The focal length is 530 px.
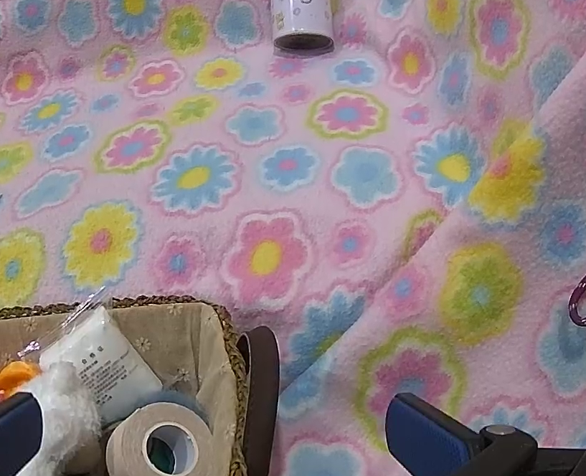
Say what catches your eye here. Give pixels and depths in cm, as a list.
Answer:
- tape roll (161, 449): 24.2 cm

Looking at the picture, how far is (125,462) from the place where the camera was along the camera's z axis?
22.3 centimetres

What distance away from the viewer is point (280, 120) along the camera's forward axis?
0.44 metres

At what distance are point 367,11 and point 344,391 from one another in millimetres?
381

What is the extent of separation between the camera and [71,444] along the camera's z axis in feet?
0.76

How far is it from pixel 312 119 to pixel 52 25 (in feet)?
1.08

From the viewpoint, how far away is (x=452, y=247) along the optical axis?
291 millimetres

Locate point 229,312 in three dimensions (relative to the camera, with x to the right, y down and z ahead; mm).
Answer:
(-38, 44, 317)

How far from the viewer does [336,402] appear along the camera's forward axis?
295 mm

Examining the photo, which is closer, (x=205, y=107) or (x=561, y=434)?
(x=561, y=434)

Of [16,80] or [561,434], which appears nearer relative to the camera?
[561,434]

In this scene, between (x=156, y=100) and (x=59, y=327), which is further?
(x=156, y=100)

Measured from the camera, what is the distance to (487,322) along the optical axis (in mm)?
288

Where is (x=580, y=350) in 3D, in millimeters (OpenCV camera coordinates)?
(162, 59, 263)

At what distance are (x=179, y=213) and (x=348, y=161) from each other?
123mm

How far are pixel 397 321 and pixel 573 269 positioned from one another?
10.4 centimetres

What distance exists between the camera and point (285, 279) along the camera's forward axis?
0.32 meters

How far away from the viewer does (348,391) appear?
297 mm
